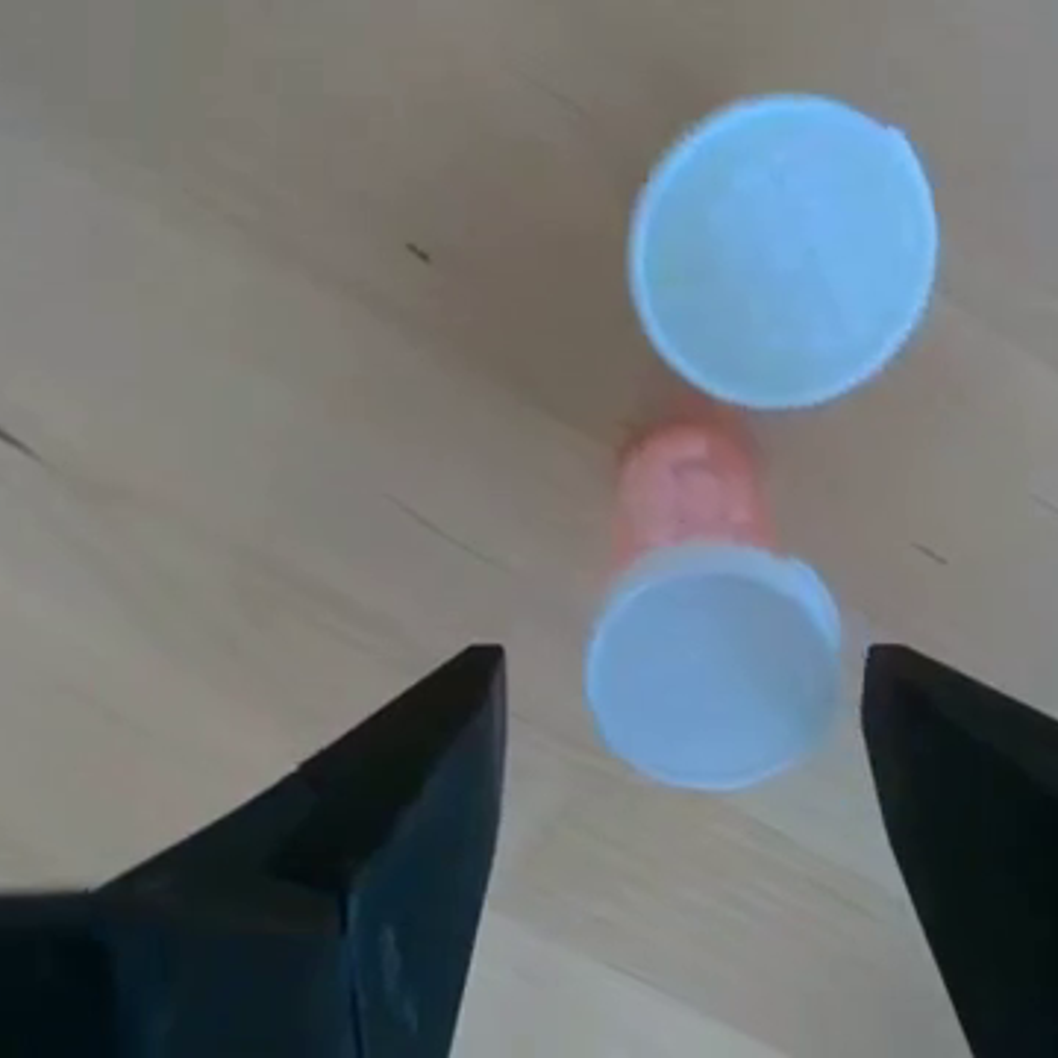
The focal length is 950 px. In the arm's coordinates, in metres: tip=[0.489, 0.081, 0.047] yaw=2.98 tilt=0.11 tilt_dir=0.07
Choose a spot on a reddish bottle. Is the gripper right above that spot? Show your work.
Reddish bottle: pixel (712, 674)
Where the gripper would land: (692, 679)
Offset right in the picture: about 0.001 m
Offset up in the picture: about 0.011 m
Picture right, in the arm's axes = (cos(yaw), sin(yaw)) = (cos(2.98), sin(2.98)) = (-0.987, 0.161)
Picture up, in the arm's axes = (-sin(yaw), cos(yaw)) = (-0.161, -0.987)
Move = offset right * picture right + offset up * picture up = 0.001 * (-0.987, 0.161) + 0.011 * (-0.161, -0.987) = (-0.003, -0.011) m
New position = tip + move = (0.489, 0.081) + (-0.003, -0.011) = (0.486, 0.070) m
Distance to move = sqrt((-0.003)^2 + (-0.011)^2) = 0.011 m
Lined up (within 0.02 m)? 0.011 < 0.02, so yes
